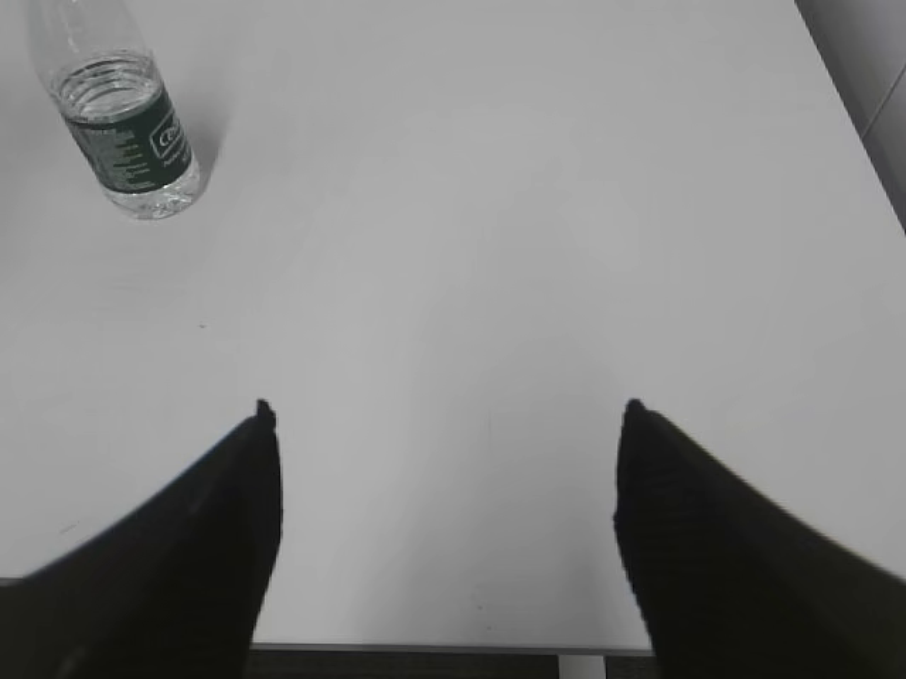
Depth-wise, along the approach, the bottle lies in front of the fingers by 0.298m.
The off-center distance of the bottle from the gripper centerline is 0.182m to the left.
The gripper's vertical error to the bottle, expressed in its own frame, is 0.039m up.
